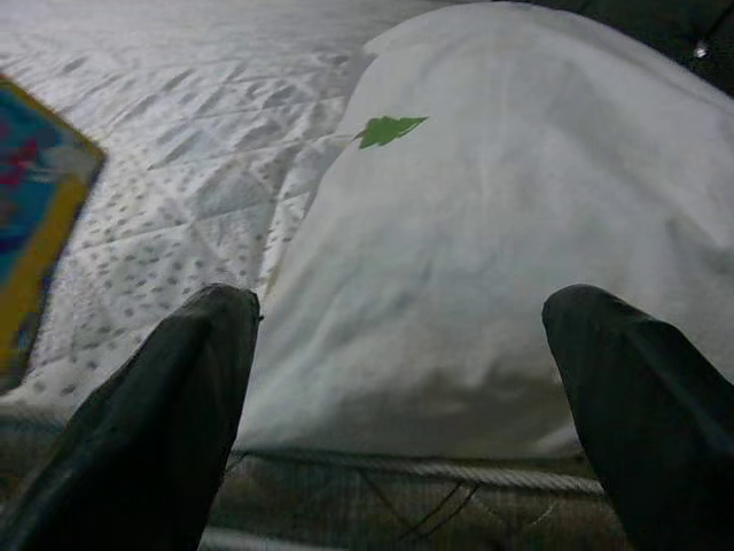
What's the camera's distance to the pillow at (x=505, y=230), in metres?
0.236 m
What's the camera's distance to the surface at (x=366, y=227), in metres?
0.253 m
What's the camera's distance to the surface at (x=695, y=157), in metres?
0.245 m
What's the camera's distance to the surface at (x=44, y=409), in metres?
0.277 m
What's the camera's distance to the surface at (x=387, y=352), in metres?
0.233 m
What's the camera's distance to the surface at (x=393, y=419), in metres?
0.239 m
